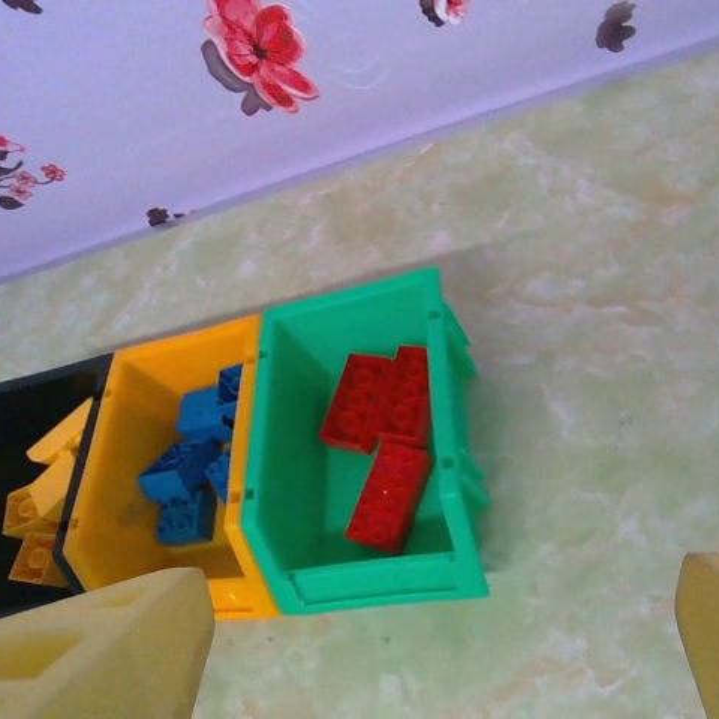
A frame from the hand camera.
Operator: To shift a digital zoom from framing the red lego near <382, 520> to framing the yellow brick near <62, 438>, which horizontal direction must the view pan in the image, right or left?
Robot: Left.
Operator: Of the two upright gridlines in a rule-of-thirds overlay, which one, left or right, is closer to the yellow brick near <62, 438>?
Robot: Left.
